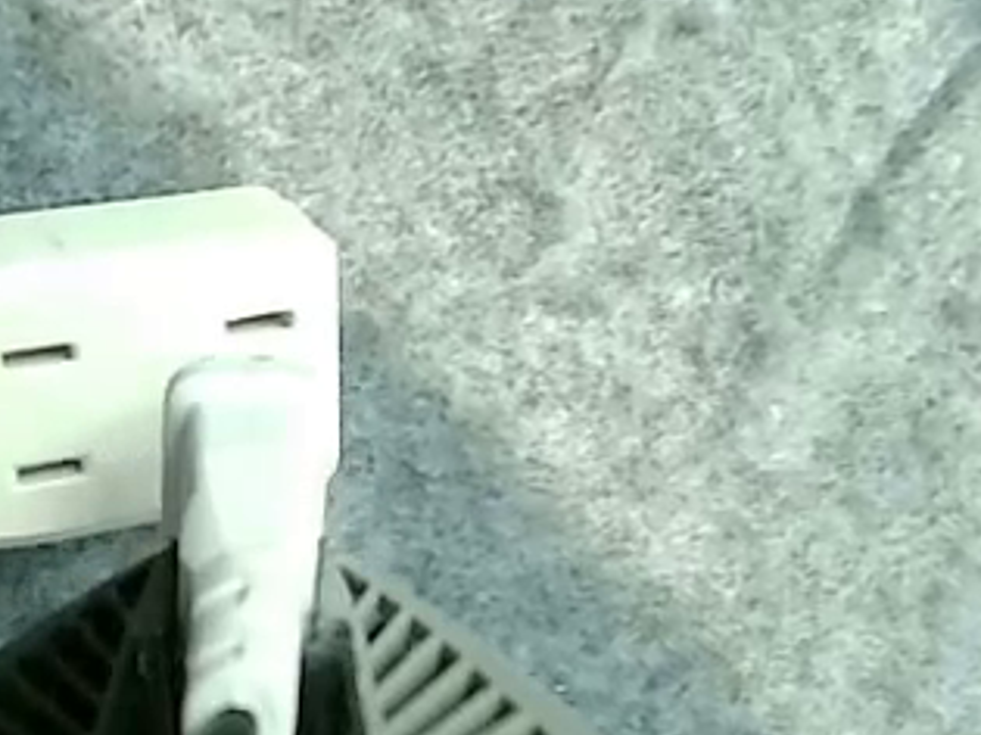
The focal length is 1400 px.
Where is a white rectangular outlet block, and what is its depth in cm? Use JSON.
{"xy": [10, 406], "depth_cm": 13.8}
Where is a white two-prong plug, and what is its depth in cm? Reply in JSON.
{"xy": [241, 499], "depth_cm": 12.2}
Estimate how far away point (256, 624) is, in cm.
11.8
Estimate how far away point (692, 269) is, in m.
0.178
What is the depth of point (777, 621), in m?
0.206
